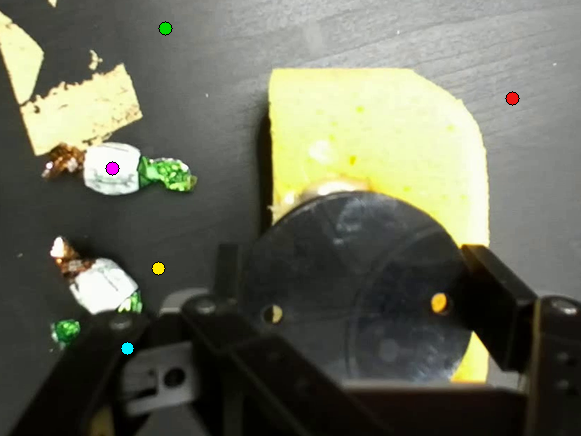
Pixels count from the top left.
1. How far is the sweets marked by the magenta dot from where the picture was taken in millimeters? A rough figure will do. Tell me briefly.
Around 202 mm.
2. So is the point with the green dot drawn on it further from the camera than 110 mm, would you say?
yep
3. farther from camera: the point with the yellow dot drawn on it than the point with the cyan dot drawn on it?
yep
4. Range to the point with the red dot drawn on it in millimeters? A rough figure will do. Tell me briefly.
234 mm.
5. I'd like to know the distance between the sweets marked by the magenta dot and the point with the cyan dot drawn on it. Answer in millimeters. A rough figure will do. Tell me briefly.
Just about 117 mm.
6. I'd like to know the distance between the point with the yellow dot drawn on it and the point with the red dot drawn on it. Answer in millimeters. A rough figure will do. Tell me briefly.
Estimated: 173 mm.
